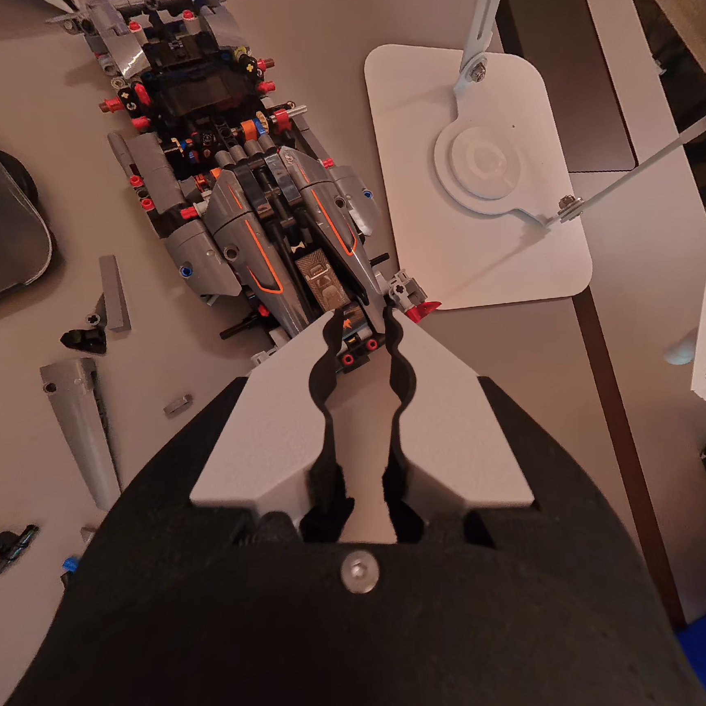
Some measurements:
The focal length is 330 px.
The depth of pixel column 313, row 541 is 0.202 meters.
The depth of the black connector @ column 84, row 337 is 0.193 meters.
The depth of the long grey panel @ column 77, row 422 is 0.183 meters.
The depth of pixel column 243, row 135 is 0.208 meters.
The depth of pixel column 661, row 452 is 0.253 meters.
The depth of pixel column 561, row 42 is 0.302 meters.
